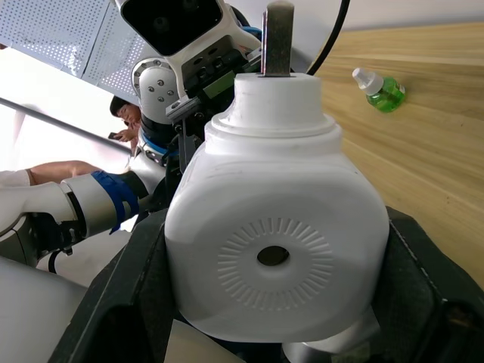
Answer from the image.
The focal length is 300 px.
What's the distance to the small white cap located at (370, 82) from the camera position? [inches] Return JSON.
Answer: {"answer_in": 15.8}
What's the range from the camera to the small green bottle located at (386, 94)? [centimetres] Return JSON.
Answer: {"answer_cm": 40.9}
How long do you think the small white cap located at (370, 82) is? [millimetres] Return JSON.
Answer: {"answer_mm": 44}
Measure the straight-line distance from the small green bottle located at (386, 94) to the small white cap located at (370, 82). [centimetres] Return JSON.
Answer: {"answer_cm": 2.9}
